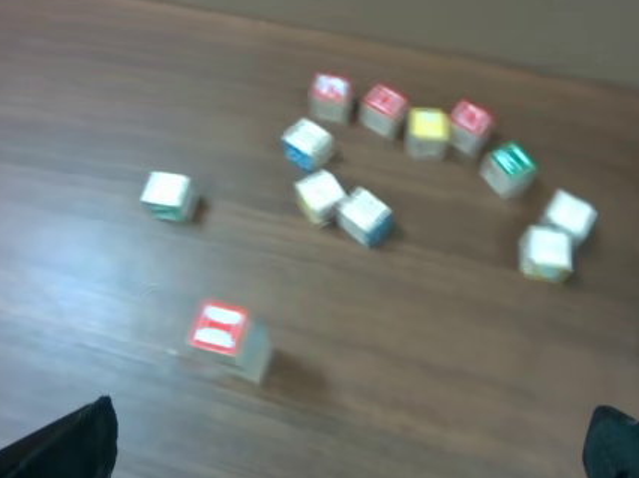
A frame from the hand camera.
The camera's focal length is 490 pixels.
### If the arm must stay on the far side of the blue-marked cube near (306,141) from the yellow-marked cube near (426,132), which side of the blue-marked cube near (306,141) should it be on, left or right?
left

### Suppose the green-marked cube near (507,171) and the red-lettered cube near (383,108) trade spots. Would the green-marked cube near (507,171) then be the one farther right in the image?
no

